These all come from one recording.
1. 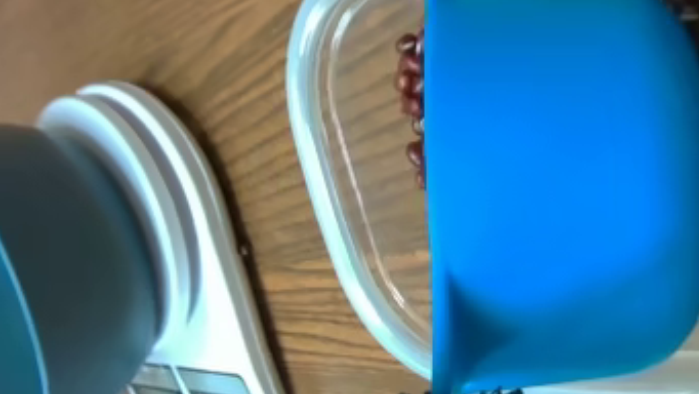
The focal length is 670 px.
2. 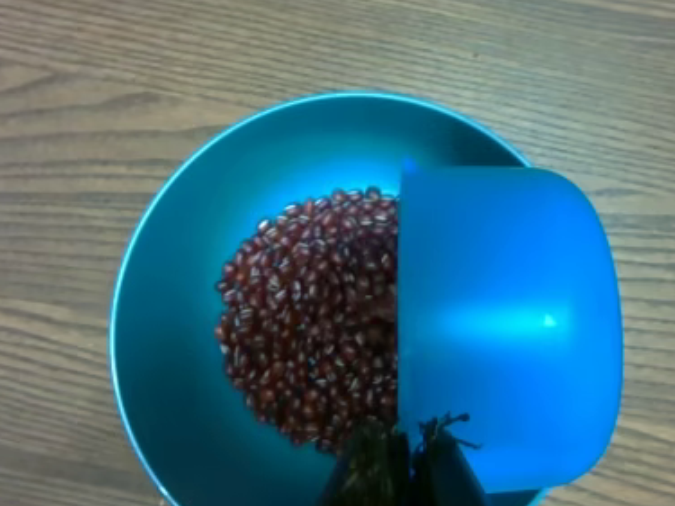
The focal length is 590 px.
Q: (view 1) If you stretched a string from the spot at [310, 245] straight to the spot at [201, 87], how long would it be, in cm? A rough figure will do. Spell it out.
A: ten centimetres
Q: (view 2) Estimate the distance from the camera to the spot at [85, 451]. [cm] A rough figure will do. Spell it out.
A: thirty-one centimetres
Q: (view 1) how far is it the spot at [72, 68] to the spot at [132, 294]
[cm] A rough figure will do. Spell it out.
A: eighteen centimetres
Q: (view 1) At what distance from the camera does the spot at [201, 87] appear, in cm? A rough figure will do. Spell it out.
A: thirty-five centimetres
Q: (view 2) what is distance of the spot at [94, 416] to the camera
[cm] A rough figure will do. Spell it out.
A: thirty-one centimetres
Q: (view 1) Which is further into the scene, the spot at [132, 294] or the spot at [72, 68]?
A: the spot at [72, 68]
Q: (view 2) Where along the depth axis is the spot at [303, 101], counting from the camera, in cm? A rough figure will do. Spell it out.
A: twenty centimetres
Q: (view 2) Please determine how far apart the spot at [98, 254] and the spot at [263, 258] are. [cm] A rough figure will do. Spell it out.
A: eleven centimetres
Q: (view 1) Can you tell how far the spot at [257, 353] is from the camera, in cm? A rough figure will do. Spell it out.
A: thirty-five centimetres
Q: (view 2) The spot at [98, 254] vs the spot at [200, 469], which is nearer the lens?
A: the spot at [200, 469]
